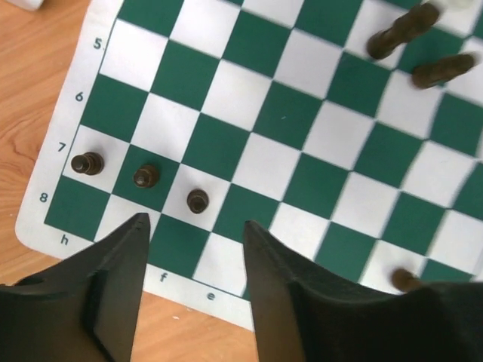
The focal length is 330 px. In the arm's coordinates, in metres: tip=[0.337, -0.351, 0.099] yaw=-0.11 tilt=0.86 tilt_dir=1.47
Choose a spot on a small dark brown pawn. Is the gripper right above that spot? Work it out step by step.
Small dark brown pawn: pixel (87, 164)
Where the gripper would land: (196, 210)
Gap right in the picture ≈ -0.069 m
Gap up in the picture ≈ 0.030 m
Picture right, in the arm's axes = (cos(yaw), sin(yaw)) = (cos(-0.11), sin(-0.11)) = (0.994, -0.110)
Picture up, in the arm's axes = (-sin(yaw), cos(yaw)) = (0.110, 0.994)
Move = gap right × picture right + gap up × picture up = -0.069 × (0.994, -0.110) + 0.030 × (0.110, 0.994) = (-0.065, 0.037) m
Target = tip + move = (0.337, -0.351) + (-0.065, 0.037) = (0.272, -0.314) m
Distance to move = √((-0.065)² + 0.037²) = 0.075 m
Lined up (within 0.02 m)? 0.075 ≥ 0.02, so no
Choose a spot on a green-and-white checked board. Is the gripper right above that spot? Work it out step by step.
Green-and-white checked board: pixel (232, 92)
Where the gripper would land: (196, 210)
Gap right in the picture ≈ 0.022 m
Gap up in the picture ≈ 0.081 m
Picture right, in the arm's axes = (cos(yaw), sin(yaw)) = (cos(-0.11), sin(-0.11)) = (0.994, -0.110)
Picture up, in the arm's axes = (-sin(yaw), cos(yaw)) = (0.110, 0.994)
Move = gap right × picture right + gap up × picture up = 0.022 × (0.994, -0.110) + 0.081 × (0.110, 0.994) = (0.031, 0.078) m
Target = tip + move = (0.337, -0.351) + (0.031, 0.078) = (0.368, -0.273) m
Distance to move = √(0.031² + 0.078²) = 0.084 m
Lined up (within 0.02 m)? 0.084 ≥ 0.02, so no
